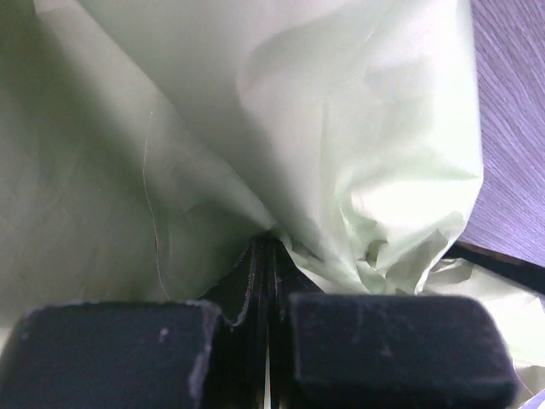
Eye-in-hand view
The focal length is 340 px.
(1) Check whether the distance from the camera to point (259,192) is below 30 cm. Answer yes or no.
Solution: Yes
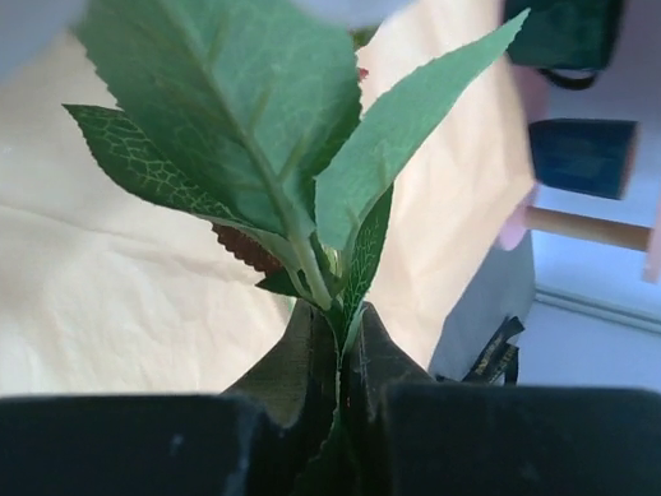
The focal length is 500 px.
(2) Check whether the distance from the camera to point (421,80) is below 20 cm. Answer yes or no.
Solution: Yes
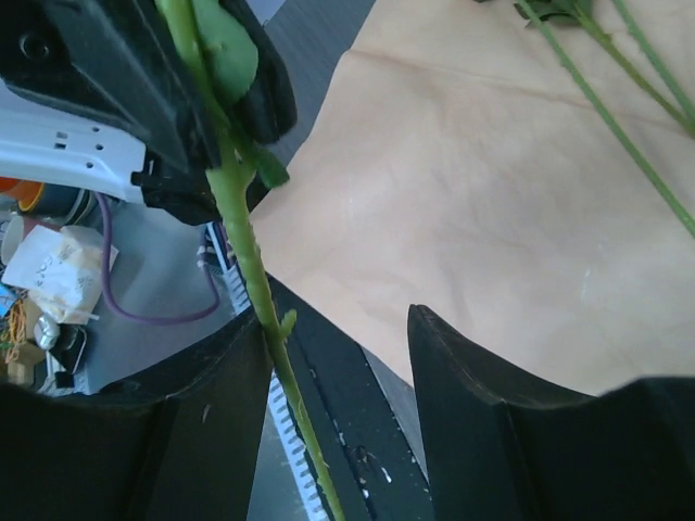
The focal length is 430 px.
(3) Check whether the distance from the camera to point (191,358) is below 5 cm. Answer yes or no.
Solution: No
